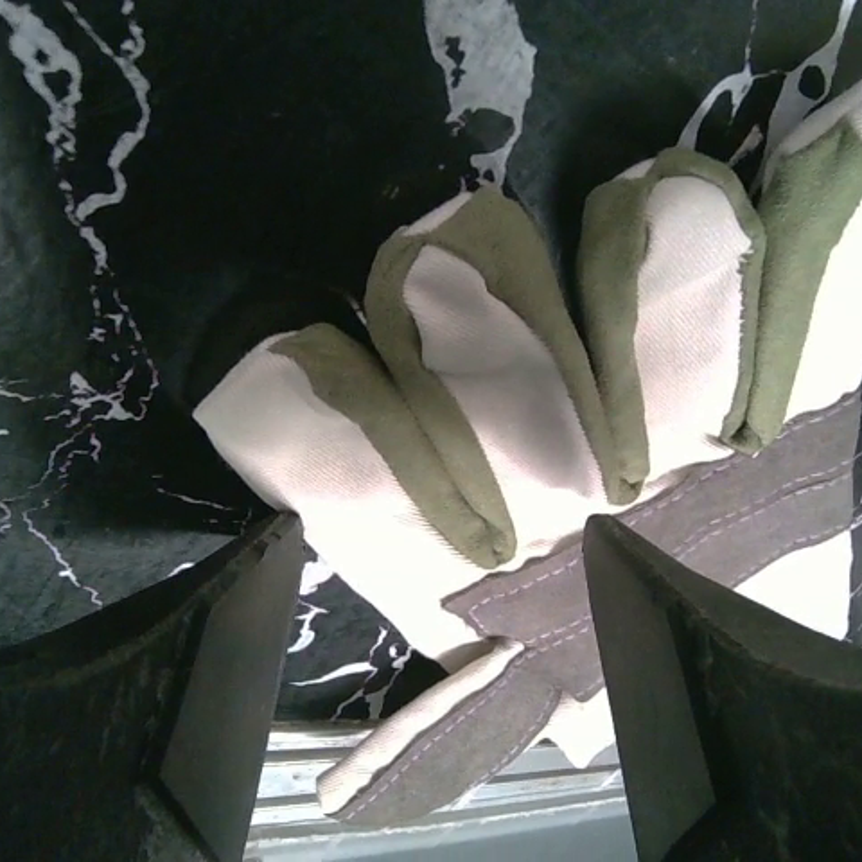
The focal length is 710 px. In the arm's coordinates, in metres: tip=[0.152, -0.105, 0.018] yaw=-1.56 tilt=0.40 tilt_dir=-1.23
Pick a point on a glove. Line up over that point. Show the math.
Glove: at (444, 453)
Going straight down, the gripper lands at: (440, 525)
Error right in the image ≈ 0.000 m
Error up in the image ≈ 0.024 m
Image right, in the arm's axes = (cos(yaw), sin(yaw)) = (cos(-1.56), sin(-1.56)) = (0.011, -1.000)
Image up, in the arm's axes = (-sin(yaw), cos(yaw)) = (1.000, 0.011)
Move = error right × image right + error up × image up = 0.000 × (0.011, -1.000) + 0.024 × (1.000, 0.011) = (0.024, 0.000) m
New position = tip + move = (0.152, -0.105) + (0.024, 0.000) = (0.176, -0.105) m
Length of the move = √(0.024² + 0.000²) = 0.024 m
Already lined up (within 0.02 m)? 0.024 ≥ 0.02, so no
